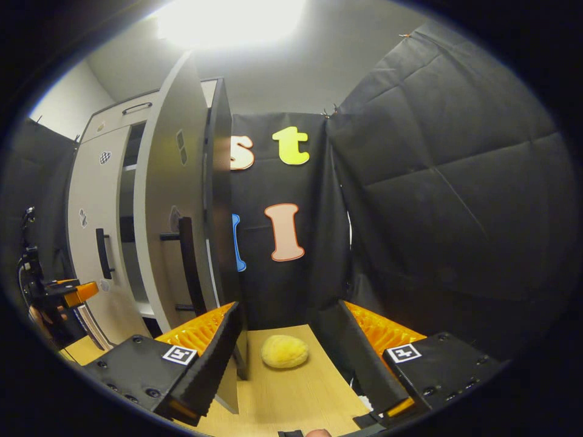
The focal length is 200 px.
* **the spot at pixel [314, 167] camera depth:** 103.6 centimeters
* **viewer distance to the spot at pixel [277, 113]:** 105.2 centimeters
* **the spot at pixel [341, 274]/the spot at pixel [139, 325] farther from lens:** The spot at pixel [341, 274]
